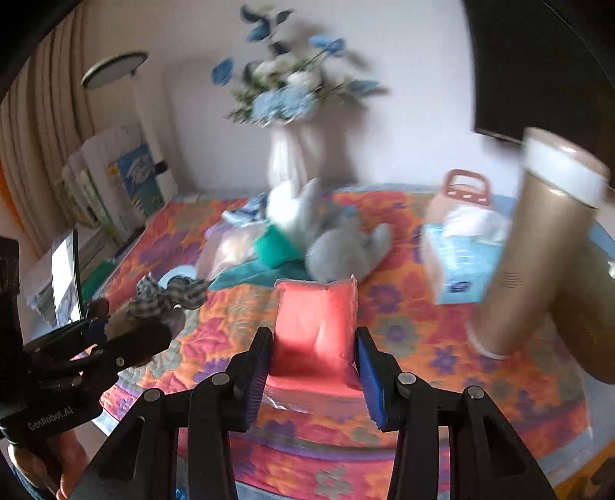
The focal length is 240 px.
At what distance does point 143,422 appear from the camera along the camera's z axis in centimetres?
4.9

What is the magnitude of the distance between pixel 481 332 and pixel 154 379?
34.4cm

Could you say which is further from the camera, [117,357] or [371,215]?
[371,215]

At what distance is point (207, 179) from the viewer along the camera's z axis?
0.56 metres

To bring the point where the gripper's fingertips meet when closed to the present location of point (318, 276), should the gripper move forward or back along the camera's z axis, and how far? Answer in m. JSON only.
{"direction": "forward", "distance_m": 0.109}

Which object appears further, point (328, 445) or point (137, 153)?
point (137, 153)

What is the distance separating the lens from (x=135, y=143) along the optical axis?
1.448ft

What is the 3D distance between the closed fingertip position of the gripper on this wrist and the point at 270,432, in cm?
10.6

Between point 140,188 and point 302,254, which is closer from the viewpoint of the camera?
point 302,254

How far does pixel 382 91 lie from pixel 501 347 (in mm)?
475

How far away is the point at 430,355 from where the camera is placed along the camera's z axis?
193 millimetres

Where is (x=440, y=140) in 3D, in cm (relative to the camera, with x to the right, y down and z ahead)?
(28.1, -28.0, 39.8)

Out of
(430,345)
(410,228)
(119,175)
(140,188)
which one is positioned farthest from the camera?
(140,188)

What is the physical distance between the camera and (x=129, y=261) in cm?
38.7

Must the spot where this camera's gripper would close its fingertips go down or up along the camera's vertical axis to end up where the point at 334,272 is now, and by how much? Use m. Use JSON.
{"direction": "up", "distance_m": 0.035}

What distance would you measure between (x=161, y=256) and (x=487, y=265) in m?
0.49

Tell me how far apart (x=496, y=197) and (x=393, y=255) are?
0.40 m

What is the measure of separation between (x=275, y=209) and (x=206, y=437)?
0.836ft

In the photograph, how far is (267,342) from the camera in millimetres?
100

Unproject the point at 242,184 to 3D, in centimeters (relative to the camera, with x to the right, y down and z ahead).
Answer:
(-17.1, -22.0, 56.2)

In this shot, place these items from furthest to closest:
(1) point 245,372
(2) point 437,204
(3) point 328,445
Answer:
(2) point 437,204 → (3) point 328,445 → (1) point 245,372

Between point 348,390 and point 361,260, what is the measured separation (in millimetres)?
173

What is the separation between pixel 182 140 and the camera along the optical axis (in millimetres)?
494

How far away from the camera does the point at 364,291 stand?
0.875 ft

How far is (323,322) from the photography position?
100 millimetres

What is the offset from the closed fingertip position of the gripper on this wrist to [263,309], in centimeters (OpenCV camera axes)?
(-5.3, 0.7, 13.5)

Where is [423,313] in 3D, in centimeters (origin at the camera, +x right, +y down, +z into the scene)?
(12.1, 4.6, 23.0)
